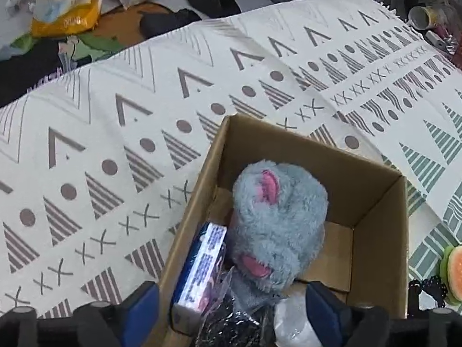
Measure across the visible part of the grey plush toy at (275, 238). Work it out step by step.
True size: about 7.5 cm
Edges: (227, 232), (322, 244)
Apparent size = sqrt((322 - 227)^2 + (244 - 232)^2) = 96 px
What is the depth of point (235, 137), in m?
0.283
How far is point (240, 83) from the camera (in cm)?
40.6
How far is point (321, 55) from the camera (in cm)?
47.7
